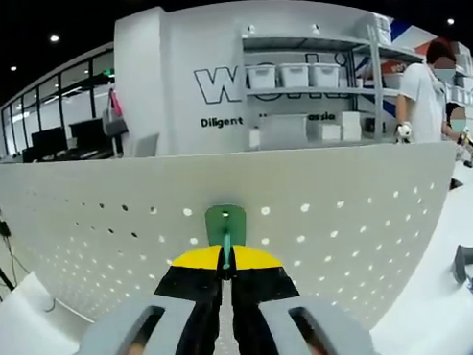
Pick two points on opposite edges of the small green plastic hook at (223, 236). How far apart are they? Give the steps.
Physical size ≈ 2.4 cm
Endpoints: (208, 236), (245, 236)
Apparent size = 245 - 208 = 37 px
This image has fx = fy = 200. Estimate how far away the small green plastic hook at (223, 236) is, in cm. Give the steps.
Depth = focal length * physical size / apparent size = 200 * 2.4 / 37 = 13.0 cm
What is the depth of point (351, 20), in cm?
204.0
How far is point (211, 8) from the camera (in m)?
2.209
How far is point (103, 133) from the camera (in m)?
2.849
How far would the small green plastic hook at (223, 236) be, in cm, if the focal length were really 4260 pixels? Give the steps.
Depth = focal length * physical size / apparent size = 4260 * 2.4 / 37 = 276.3 cm
